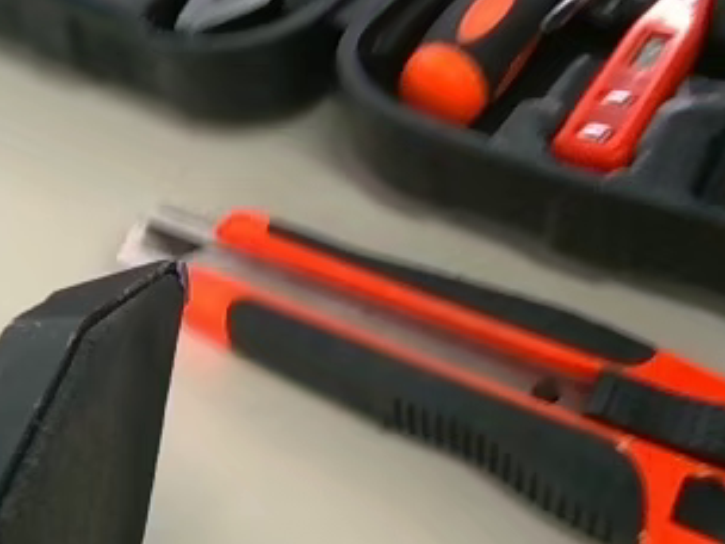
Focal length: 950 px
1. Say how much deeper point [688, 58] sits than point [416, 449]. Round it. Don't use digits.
five centimetres
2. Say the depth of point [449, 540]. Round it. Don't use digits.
sixteen centimetres
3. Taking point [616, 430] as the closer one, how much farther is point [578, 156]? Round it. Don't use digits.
four centimetres
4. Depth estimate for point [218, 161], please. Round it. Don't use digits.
twenty-three centimetres
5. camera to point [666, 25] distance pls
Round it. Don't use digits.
twenty-three centimetres
